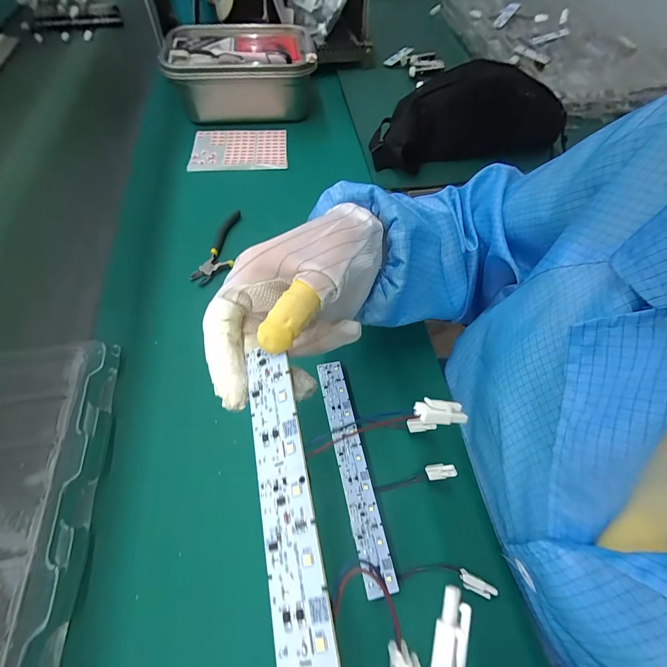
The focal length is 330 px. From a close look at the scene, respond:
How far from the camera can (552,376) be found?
190mm

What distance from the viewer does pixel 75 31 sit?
2.466ft

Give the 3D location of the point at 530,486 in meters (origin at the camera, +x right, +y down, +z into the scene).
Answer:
(0.117, 0.091, 0.195)

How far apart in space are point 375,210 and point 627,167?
15.3cm

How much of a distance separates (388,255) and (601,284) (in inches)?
4.93

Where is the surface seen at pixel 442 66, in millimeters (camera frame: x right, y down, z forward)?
(225, -549, 670)

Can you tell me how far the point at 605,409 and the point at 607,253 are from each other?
9.9 centimetres

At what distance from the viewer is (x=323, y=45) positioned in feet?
2.122

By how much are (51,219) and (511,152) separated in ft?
2.125

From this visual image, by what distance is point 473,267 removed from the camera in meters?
0.342

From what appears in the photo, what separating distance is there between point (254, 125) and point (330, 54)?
0.249m

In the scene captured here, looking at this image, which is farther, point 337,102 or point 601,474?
point 337,102

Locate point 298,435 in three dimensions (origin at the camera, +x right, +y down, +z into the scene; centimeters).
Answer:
(-1.5, 4.5, 14.3)

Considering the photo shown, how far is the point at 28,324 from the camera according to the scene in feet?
1.452

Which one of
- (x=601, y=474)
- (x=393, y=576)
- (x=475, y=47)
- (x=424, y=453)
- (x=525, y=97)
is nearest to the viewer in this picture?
(x=601, y=474)

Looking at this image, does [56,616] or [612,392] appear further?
[56,616]

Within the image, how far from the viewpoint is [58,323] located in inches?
18.03

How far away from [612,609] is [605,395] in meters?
0.099

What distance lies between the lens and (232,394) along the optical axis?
0.160m

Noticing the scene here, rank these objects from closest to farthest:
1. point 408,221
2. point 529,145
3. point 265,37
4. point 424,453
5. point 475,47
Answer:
1. point 408,221
2. point 424,453
3. point 529,145
4. point 265,37
5. point 475,47

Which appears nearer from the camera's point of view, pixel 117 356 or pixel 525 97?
pixel 117 356

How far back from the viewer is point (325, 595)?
0.114m

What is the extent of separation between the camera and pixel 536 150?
0.524 meters
